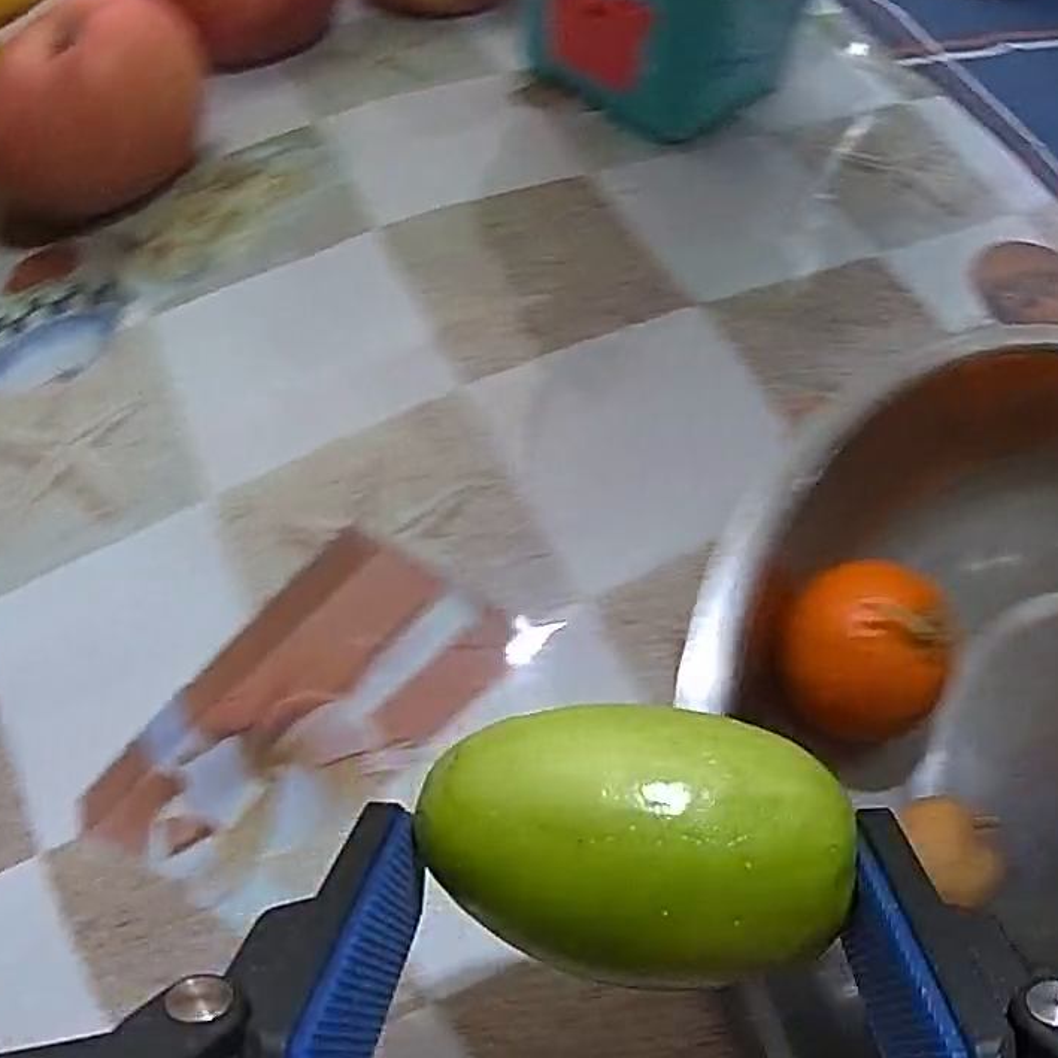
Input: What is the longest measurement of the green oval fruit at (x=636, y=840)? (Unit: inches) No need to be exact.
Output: Roughly 2 in.
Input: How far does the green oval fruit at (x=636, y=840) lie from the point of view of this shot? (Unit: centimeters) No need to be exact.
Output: Close to 10 cm.
